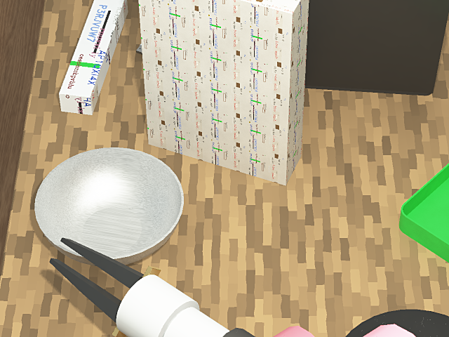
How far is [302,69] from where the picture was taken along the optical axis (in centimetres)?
166.8

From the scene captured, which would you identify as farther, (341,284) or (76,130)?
(76,130)

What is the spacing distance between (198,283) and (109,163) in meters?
0.204

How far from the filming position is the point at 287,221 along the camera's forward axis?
1720mm

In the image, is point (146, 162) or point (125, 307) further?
point (146, 162)

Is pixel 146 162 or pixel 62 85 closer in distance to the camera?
pixel 146 162

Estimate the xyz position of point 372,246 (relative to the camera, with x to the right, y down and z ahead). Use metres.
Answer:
(0.185, 0.097, 1.691)

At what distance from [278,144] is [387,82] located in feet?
0.742

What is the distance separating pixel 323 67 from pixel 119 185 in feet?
1.064

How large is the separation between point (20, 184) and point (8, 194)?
0.992m

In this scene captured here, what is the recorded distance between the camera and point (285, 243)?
1696 mm

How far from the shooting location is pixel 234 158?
1763 millimetres

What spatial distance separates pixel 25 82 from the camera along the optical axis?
2.966 meters

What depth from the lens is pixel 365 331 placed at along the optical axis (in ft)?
5.202

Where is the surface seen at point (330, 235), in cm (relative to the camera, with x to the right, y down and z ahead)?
(13.3, 8.4, 170.4)

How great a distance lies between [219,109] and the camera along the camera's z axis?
67.28 inches

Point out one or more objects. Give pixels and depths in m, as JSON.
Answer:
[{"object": "box", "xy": [92, 56], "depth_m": 1.880}]

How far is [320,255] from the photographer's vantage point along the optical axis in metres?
1.682
